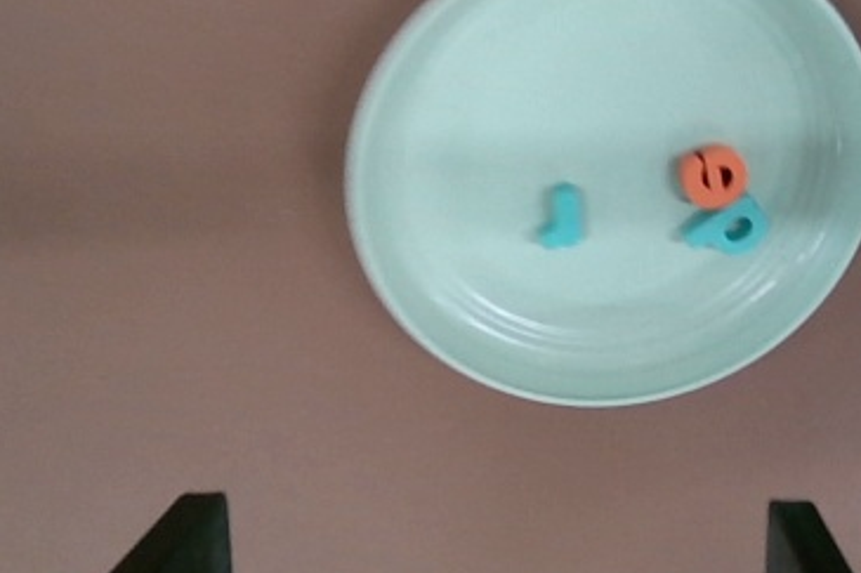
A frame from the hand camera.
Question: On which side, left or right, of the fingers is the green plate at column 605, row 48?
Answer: right

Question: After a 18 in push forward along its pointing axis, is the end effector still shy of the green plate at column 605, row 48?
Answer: no

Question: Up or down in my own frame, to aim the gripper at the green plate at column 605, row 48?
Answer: up

